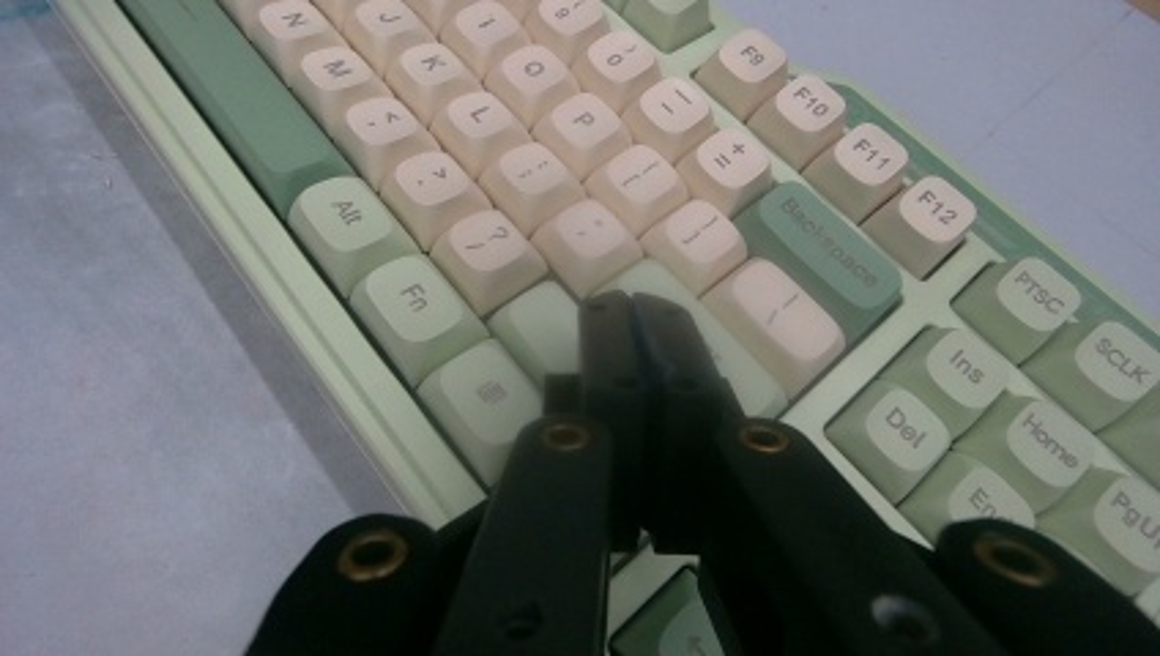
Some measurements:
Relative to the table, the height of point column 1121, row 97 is 0.0 cm.
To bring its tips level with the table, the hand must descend 2.8 cm.
